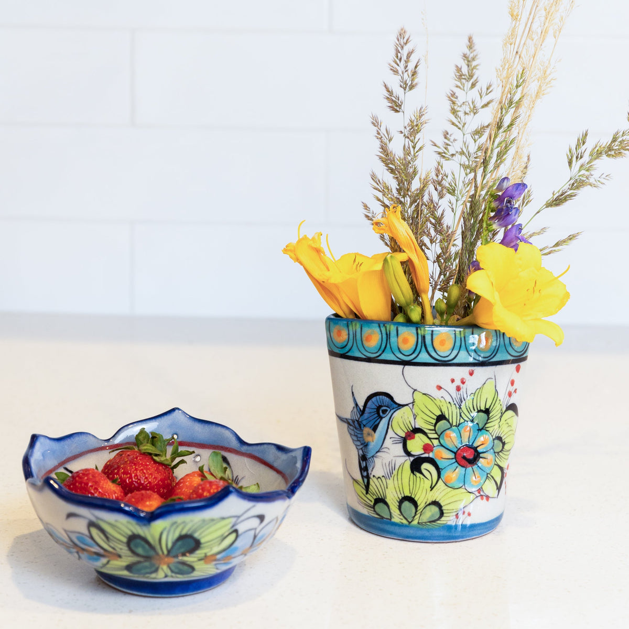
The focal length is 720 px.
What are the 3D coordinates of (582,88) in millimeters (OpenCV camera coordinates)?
(585, -492, 1562)

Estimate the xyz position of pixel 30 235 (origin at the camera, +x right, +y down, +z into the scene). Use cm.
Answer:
(-65, -18, 163)

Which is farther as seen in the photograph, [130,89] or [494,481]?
[130,89]

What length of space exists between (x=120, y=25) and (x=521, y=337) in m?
1.42

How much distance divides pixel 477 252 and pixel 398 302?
0.07m

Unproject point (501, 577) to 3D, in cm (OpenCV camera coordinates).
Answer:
(12, 17, 45)

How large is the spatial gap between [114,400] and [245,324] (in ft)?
2.20

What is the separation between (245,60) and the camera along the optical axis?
5.15 ft

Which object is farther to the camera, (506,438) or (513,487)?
(513,487)

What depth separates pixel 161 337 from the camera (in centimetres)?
134

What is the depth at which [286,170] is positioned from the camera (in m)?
1.60

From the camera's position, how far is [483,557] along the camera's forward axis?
477mm

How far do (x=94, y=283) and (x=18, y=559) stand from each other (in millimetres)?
1254

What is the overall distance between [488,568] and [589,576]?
64mm

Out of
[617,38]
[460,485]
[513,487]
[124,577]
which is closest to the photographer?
[124,577]

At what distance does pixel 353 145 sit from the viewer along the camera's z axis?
1588 millimetres

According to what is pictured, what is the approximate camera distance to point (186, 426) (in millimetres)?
509

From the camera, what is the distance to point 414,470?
19.1 inches

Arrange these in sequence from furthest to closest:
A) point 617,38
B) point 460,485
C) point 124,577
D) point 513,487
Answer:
1. point 617,38
2. point 513,487
3. point 460,485
4. point 124,577

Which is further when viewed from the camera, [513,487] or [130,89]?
[130,89]

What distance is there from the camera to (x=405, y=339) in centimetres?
47

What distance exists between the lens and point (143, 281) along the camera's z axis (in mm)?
1639

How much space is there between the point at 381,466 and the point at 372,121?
245 mm
